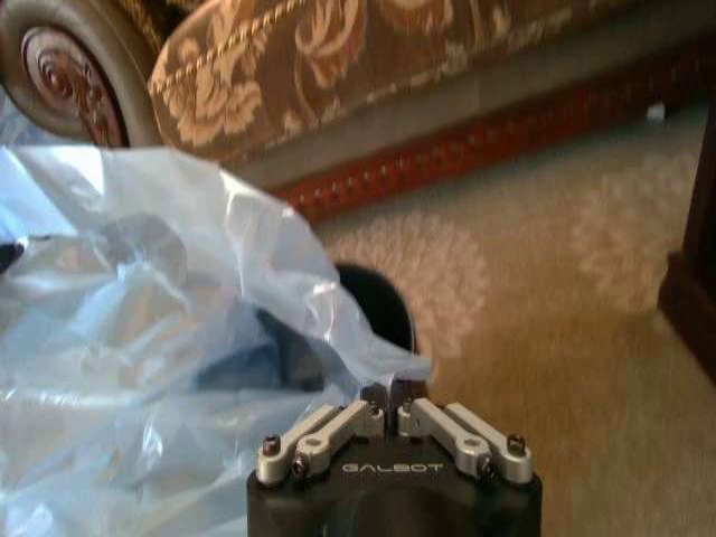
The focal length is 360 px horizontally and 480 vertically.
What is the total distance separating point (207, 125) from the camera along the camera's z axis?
2.326 ft

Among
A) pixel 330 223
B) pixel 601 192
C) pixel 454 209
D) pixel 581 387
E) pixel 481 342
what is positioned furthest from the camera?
pixel 330 223

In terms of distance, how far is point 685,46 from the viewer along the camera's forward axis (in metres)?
0.696

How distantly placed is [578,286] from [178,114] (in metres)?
0.775

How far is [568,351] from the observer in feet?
1.789

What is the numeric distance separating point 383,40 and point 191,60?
1.177 feet

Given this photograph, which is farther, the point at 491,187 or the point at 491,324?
the point at 491,187

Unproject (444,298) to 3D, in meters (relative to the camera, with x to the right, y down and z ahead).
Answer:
(0.160, 0.034, 0.703)

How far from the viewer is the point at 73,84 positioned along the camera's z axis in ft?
2.462

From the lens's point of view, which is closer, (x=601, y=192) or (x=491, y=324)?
(x=491, y=324)

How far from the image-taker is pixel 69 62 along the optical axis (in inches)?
28.93

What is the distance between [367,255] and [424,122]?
0.850 ft

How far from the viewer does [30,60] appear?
0.735 metres

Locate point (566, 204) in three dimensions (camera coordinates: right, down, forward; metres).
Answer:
(0.425, -0.110, 0.752)

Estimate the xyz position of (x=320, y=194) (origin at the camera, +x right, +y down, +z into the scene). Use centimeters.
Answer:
(-9.6, -14.0, 84.6)

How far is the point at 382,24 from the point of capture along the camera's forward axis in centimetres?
62.5

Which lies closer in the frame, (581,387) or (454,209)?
(581,387)

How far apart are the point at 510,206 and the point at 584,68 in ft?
0.792

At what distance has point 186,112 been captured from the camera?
0.705 metres

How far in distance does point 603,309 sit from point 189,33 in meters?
0.814

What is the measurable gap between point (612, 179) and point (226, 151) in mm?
797

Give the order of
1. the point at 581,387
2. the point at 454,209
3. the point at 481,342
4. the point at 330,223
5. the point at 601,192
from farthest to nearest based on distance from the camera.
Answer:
the point at 330,223
the point at 454,209
the point at 601,192
the point at 481,342
the point at 581,387

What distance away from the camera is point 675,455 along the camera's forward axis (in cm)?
42.2
